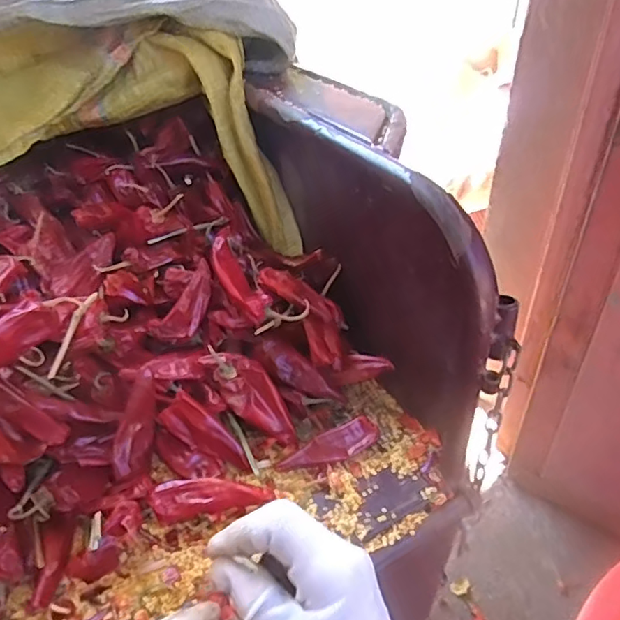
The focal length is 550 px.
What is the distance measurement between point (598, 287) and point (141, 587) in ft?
2.006

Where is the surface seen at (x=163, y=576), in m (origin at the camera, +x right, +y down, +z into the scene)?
(-0.100, 0.182, 0.379)

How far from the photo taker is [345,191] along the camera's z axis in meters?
0.466

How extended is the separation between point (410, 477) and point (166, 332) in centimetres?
23.1

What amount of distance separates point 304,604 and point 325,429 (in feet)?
0.632

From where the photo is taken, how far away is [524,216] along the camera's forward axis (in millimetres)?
803

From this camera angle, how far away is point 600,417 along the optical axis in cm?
76.6

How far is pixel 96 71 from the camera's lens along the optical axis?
1.720 feet

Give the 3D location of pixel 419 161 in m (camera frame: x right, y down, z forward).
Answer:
(0.217, -0.295, 1.103)

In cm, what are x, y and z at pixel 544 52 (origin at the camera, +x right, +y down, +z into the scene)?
(29.3, -32.2, 69.4)

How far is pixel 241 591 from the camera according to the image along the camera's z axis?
289 millimetres

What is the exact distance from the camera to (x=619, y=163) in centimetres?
60.8

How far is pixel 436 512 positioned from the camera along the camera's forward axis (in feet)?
1.381

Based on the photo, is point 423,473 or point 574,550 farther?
point 574,550

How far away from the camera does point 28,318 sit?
0.393 metres

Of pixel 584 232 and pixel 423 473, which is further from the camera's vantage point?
pixel 584 232

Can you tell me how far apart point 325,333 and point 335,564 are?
8.90 inches

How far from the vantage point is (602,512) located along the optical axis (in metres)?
0.845

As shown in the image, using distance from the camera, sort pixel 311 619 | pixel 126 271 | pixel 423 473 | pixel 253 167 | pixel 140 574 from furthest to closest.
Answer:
pixel 253 167 > pixel 126 271 > pixel 423 473 > pixel 140 574 > pixel 311 619

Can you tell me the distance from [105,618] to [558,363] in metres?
0.654

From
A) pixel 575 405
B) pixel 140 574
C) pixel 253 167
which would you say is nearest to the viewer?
pixel 140 574

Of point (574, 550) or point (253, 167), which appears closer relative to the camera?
point (253, 167)

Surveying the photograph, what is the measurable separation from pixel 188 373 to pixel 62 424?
100 millimetres
